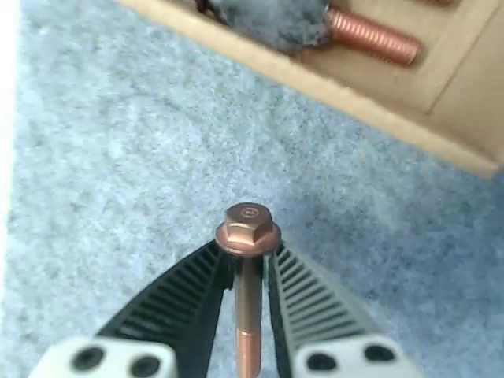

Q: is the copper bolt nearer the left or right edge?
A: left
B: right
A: B
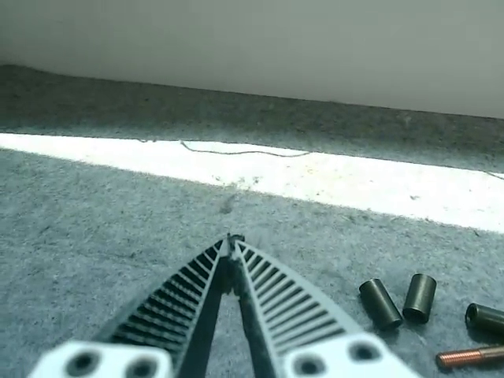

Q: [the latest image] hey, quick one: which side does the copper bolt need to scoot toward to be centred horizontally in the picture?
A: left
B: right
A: A
